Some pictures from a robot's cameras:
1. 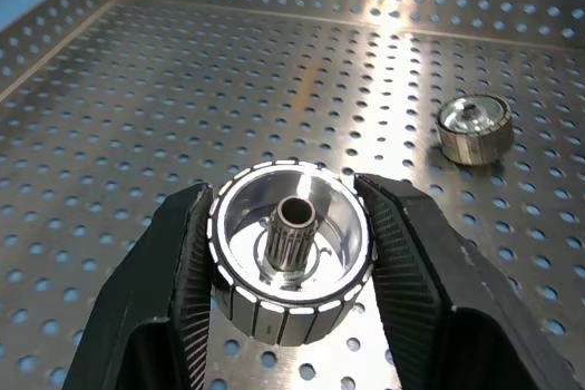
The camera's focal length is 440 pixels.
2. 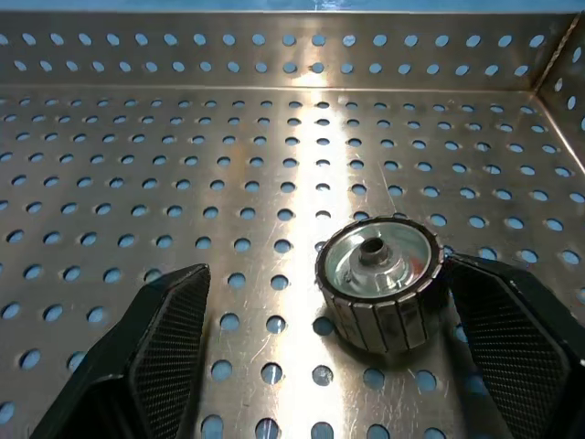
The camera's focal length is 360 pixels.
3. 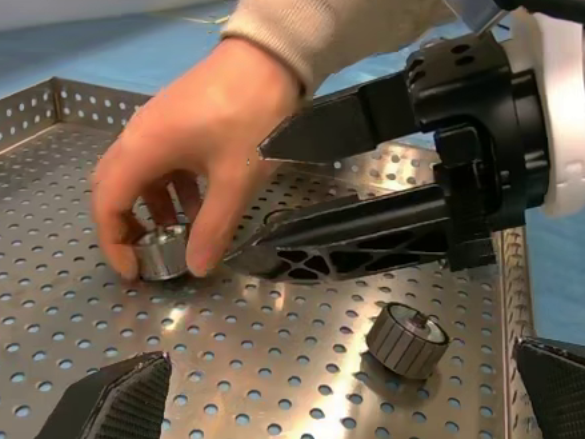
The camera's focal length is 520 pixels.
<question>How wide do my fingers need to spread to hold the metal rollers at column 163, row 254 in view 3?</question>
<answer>2.5 cm</answer>
